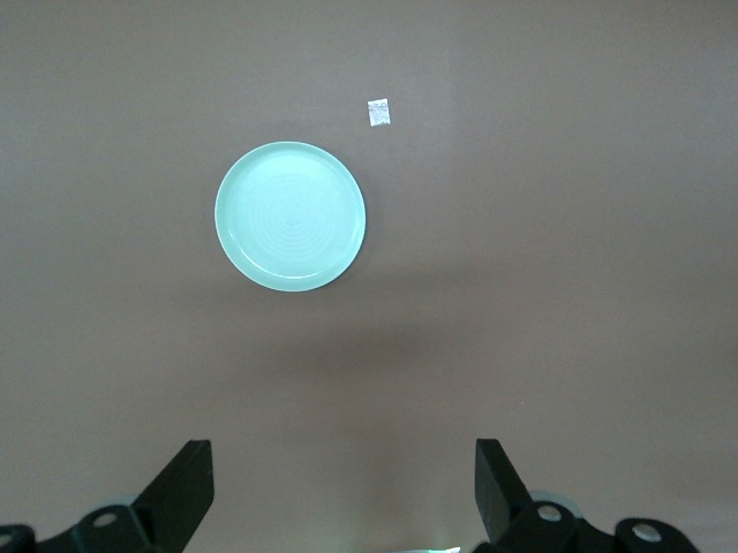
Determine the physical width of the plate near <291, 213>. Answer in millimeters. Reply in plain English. In reality, the plate near <291, 213> is 185 millimeters wide.
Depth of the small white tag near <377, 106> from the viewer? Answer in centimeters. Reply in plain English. Measured from the camera, the small white tag near <377, 106> is 54.2 centimeters away.
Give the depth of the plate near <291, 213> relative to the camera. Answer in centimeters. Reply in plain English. From where the picture was taken, the plate near <291, 213> is about 56.5 centimeters away.
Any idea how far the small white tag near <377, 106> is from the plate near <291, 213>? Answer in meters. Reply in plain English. The 3D distance between the small white tag near <377, 106> and the plate near <291, 213> comes to 0.169 meters.
